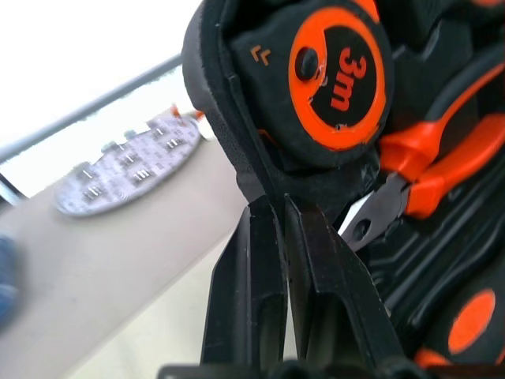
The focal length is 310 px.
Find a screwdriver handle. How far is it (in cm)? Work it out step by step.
Pixel: (481, 145)
Opposite edges: (448, 155), (468, 177)
Apparent size = √((468 - 448)² + (177 - 155)²) = 30 px
True size ≈ 1.2 cm
Distance = focal length × true size / apparent size = 310 × 1.2 / 30 = 12.4 cm
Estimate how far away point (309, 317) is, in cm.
6.3
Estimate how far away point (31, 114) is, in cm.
55.6
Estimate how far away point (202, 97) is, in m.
0.083
